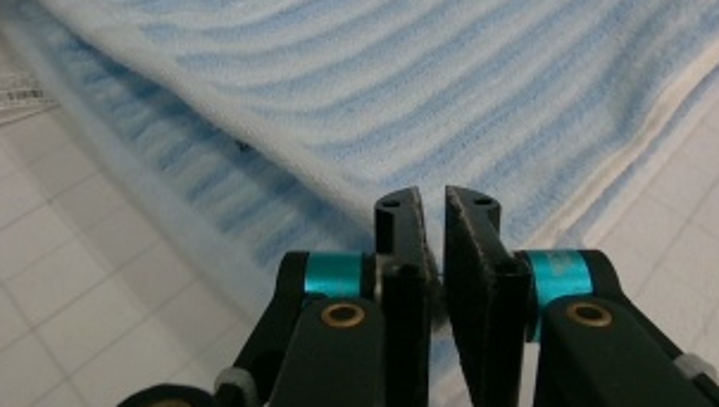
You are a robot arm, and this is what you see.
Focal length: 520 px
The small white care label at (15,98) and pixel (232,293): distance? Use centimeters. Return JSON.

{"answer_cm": 12.3}

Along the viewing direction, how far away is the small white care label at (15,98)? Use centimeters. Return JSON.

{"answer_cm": 19.8}

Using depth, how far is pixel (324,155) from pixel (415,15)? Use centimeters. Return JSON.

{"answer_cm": 9.1}

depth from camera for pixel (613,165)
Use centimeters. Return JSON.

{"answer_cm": 17.9}

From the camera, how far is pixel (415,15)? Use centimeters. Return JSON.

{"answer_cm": 23.0}

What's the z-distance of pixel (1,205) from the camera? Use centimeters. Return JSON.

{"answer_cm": 16.8}

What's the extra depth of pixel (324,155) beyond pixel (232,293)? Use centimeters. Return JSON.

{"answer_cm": 3.0}

